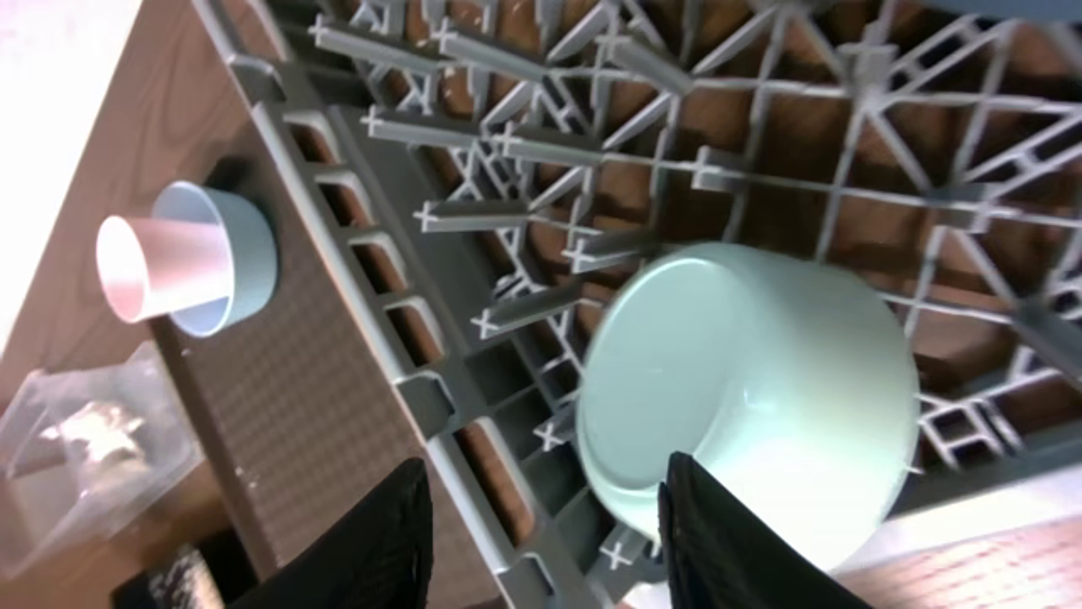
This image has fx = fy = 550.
- Could you tell me the width of the pink cup at (163, 256)?
- About 7cm.
- How much does the pink cup at (163, 256) measure along its longest side?
- About 10cm.
- If I'm looking through this camera, how far away is the pink cup at (163, 256)?
- About 39cm.
